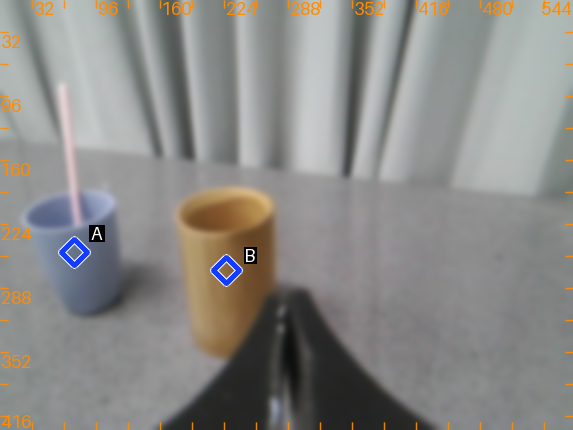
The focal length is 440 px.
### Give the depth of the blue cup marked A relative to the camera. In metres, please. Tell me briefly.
Its depth is about 0.391 metres.

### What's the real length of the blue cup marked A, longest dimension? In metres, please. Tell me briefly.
0.119 metres.

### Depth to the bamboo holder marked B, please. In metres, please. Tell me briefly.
I'd say 0.339 metres.

